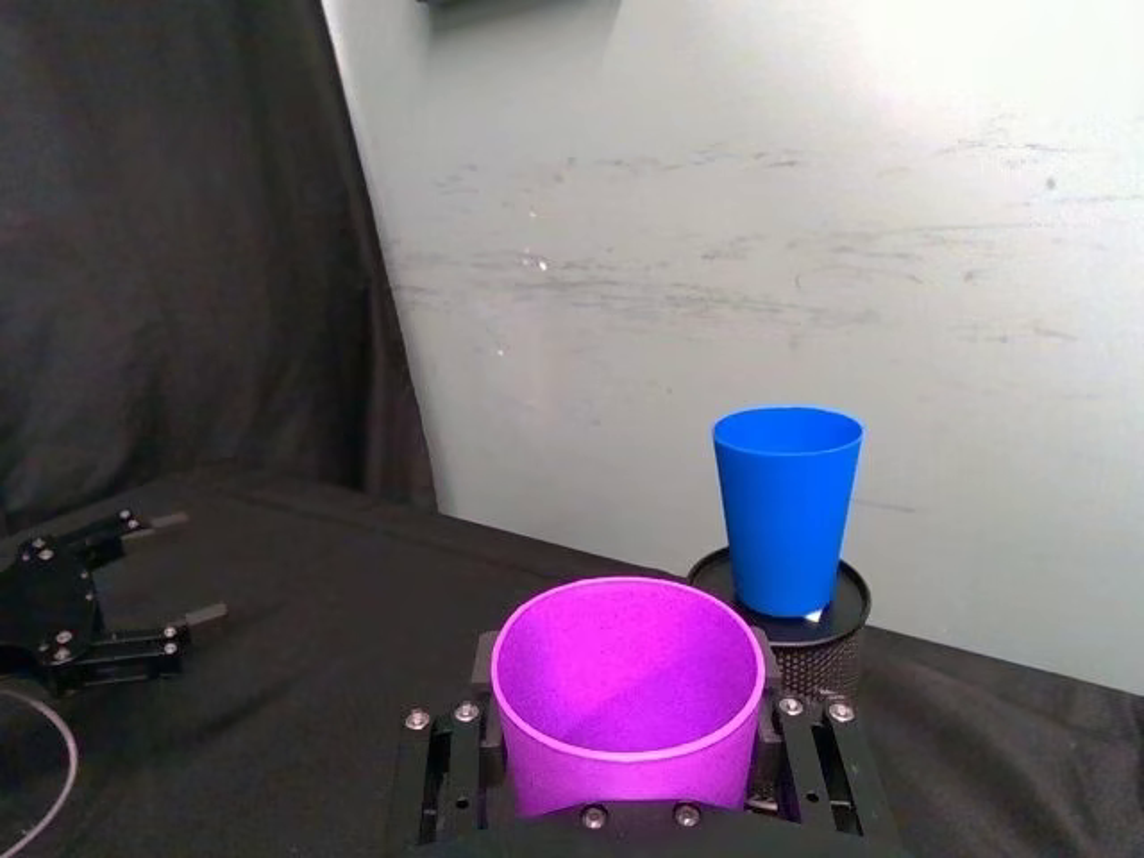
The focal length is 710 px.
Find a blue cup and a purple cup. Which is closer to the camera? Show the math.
Blue cup: at (789, 460), depth ≈ 27.9 cm
Purple cup: at (626, 678), depth ≈ 16.3 cm
Comparison: 16.3 < 27.9
Closer: purple cup
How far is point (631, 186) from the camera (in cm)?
73.9
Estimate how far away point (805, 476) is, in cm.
28.1
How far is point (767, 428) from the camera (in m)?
0.33
